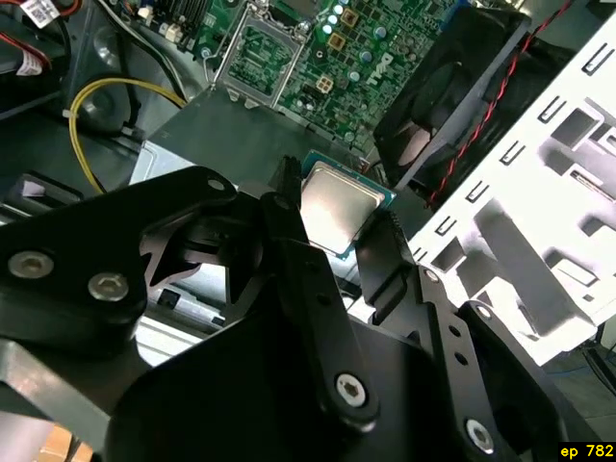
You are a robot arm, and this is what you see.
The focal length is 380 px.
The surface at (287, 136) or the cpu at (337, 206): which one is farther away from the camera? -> surface at (287, 136)
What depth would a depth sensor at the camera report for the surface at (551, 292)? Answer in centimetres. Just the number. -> 28
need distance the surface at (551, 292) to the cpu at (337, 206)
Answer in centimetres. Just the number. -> 22
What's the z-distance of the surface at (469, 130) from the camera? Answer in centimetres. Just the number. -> 17
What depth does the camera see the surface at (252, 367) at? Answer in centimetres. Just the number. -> 7
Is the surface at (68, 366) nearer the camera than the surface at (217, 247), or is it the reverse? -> surface at (68, 366)
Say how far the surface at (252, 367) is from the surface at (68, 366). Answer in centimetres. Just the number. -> 3
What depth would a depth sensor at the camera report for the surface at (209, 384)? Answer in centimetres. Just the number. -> 6
